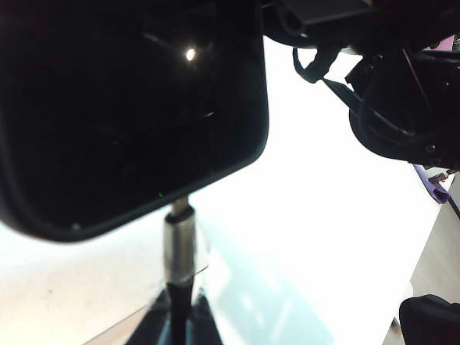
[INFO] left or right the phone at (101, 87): Left.
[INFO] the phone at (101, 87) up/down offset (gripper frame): 2.3 inches up.
